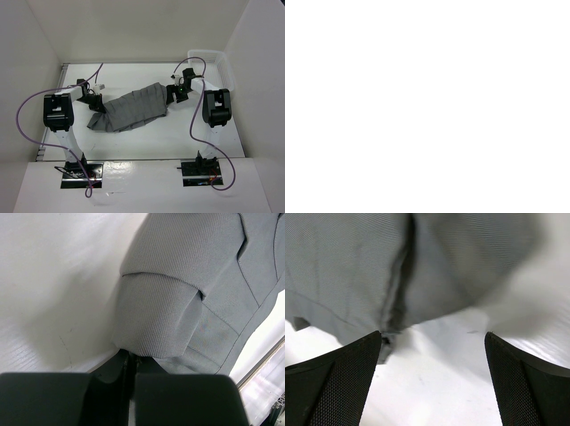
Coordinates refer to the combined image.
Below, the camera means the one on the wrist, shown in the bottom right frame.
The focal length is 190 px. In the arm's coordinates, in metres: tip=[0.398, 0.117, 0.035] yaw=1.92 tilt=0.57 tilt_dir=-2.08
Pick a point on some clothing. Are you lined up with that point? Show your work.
Clothing: pixel (402, 257)
Going straight down, the gripper lands at: (443, 323)
Gap right in the picture ≈ -0.025 m
Gap up in the picture ≈ 0.059 m
Picture right, in the arm's axes = (cos(yaw), sin(yaw)) = (cos(1.92), sin(1.92)) = (-0.342, 0.940)
Picture up, in the arm's axes = (-sin(yaw), cos(yaw)) = (-0.940, -0.342)
Move = gap right × picture right + gap up × picture up = -0.025 × (-0.342, 0.940) + 0.059 × (-0.940, -0.342) = (-0.047, -0.044) m
Target = tip + move = (0.398, 0.117) + (-0.047, -0.044) = (0.351, 0.073) m
Length of the move = √((-0.047)² + (-0.044)²) = 0.064 m
Lined up (within 0.02 m)? 0.064 ≥ 0.02, so no
